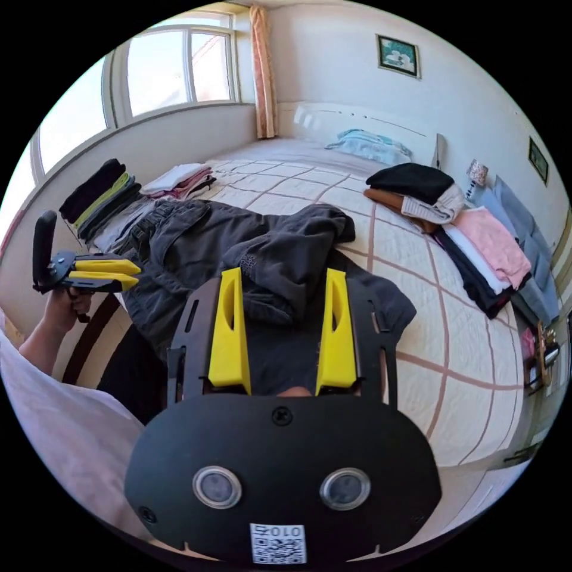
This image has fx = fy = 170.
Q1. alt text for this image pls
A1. Fisheye view of a bedroom where a gripper with yellow fingers is over a dark garment on a bed, with stacks of folded clothes nearby.

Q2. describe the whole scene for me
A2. A bright bedroom is seen through a fisheye lens, with a bed under a pale cover with a brownish grid pattern, windows on the left and framed pictures on the walls. A dark garment is spread out near the camera, and piles of folded clothes sit on either side of it. A black gripper with yellow fingers fills the foreground, and a person's hand holds a similar one at the left.

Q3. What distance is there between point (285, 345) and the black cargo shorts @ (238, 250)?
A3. Approximately 5.9 in.

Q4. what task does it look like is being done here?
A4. Someone appears to be folding clothes on a bed using hand-held grippers.

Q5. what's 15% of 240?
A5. 15% of 240 is 36.

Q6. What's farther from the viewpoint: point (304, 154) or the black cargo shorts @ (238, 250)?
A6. Point (304, 154).

